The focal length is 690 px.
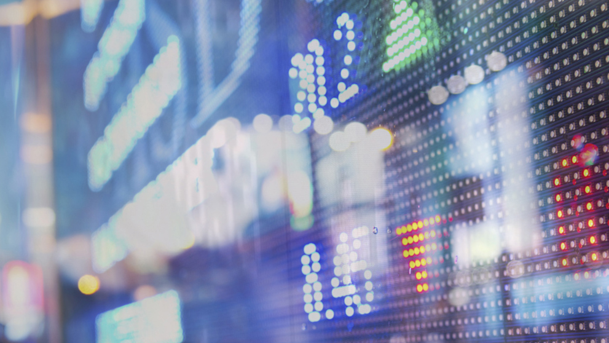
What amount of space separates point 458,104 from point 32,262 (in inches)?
93.7

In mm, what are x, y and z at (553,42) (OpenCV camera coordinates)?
(245, -127, 708)

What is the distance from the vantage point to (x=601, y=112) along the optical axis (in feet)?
2.18

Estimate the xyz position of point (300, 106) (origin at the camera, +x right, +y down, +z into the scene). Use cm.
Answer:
(-1, -11, 115)

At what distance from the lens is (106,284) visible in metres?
2.42

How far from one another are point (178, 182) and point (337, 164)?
0.76 meters

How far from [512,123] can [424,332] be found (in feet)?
0.92

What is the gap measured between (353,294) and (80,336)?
6.53ft

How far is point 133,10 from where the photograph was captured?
1995 millimetres

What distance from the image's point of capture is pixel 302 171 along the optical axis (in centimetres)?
115

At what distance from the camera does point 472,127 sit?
80 centimetres

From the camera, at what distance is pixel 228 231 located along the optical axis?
144cm

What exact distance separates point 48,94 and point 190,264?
1.26 meters

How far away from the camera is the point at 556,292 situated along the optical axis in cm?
70

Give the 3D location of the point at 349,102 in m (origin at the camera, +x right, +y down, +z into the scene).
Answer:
(0.07, -0.10, 1.02)

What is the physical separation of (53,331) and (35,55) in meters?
1.05

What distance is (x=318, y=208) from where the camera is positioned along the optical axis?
3.67 feet

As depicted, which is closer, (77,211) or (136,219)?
(136,219)

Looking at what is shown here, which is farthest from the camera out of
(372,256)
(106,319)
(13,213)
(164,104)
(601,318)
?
(13,213)

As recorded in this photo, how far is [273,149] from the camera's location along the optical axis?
4.08 feet

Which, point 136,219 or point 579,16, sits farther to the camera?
point 136,219

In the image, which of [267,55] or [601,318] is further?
[267,55]

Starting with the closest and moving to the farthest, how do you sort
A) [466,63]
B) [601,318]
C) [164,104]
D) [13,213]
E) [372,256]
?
[601,318], [466,63], [372,256], [164,104], [13,213]
